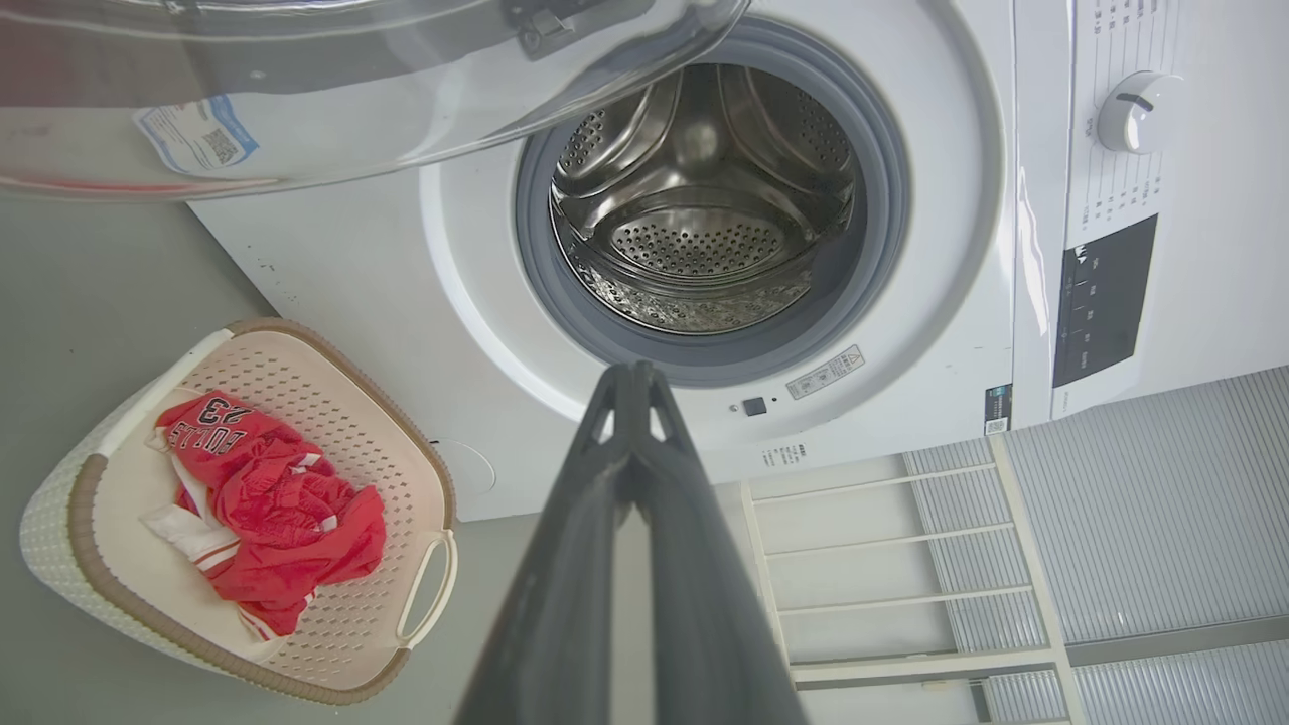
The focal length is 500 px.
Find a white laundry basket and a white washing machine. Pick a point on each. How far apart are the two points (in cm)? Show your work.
White laundry basket: pixel (96, 555), depth: about 27.0 cm
White washing machine: pixel (906, 358), depth: about 47.7 cm
Gap in the image plane: about 58.6 cm
Depth gap = 47.7 - 27.0 = 20.7 cm
Total distance = sqrt(gap in the image plane^2 + depth gap^2) = sqrt(58.6^2 + 20.7^2) = 62.1 cm
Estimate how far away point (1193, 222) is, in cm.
40.5
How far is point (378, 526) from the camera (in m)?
0.535
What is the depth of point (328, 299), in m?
0.517
